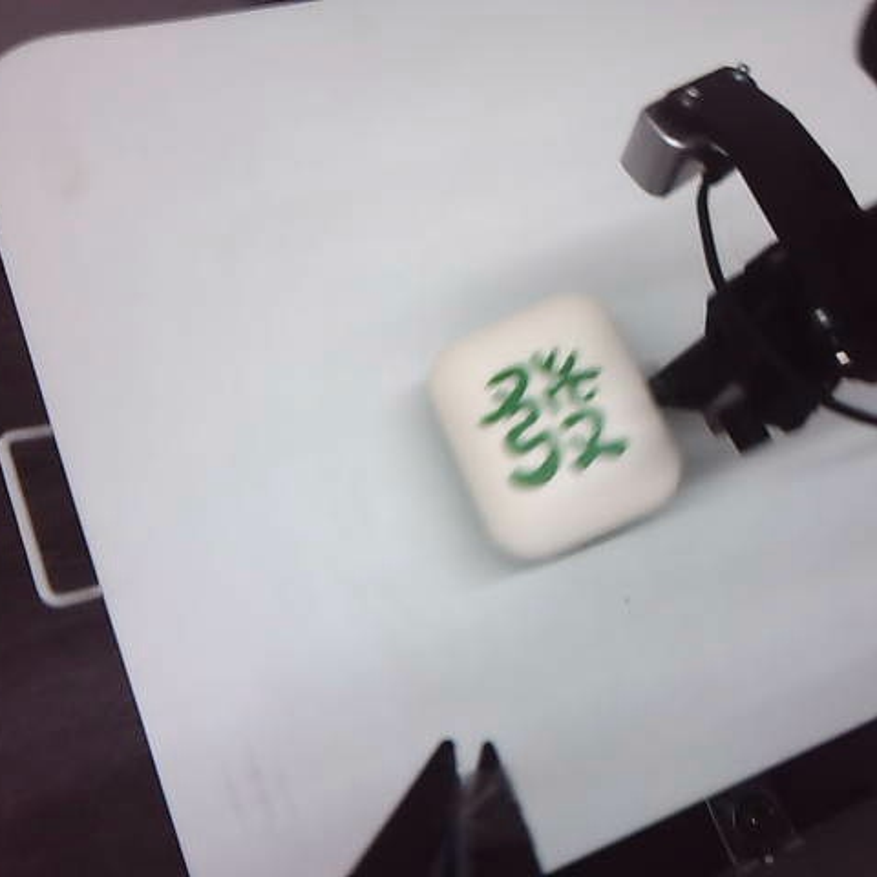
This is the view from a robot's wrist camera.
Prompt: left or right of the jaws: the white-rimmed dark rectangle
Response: Left

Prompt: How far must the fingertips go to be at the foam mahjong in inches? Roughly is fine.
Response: 10 inches

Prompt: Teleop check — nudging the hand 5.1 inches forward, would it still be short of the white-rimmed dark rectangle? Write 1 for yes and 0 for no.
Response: 1

